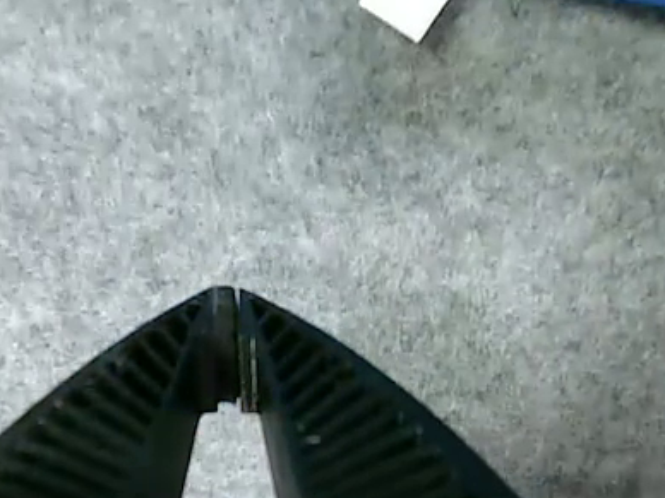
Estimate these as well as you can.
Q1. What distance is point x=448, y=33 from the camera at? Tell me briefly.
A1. Relative to the camera, point x=448, y=33 sits at a depth of 0.152 metres.

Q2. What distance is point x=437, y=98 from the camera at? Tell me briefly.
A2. Relative to the camera, point x=437, y=98 sits at a depth of 0.156 metres.

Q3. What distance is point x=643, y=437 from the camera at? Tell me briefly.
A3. Relative to the camera, point x=643, y=437 sits at a depth of 0.185 metres.

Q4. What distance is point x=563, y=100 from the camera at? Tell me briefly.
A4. Relative to the camera, point x=563, y=100 sits at a depth of 0.157 metres.

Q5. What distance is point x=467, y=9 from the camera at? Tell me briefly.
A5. Relative to the camera, point x=467, y=9 sits at a depth of 0.151 metres.

